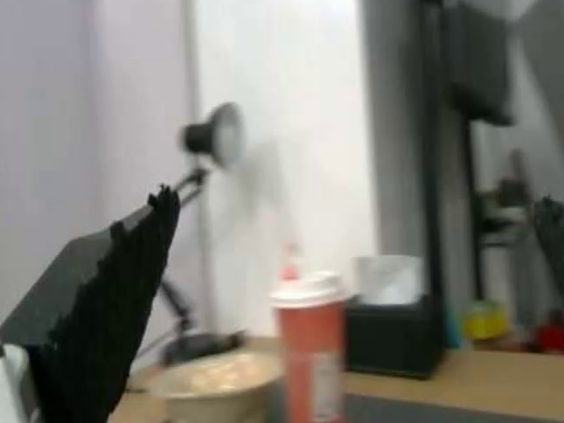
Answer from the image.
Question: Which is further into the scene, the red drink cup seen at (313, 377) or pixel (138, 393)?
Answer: pixel (138, 393)

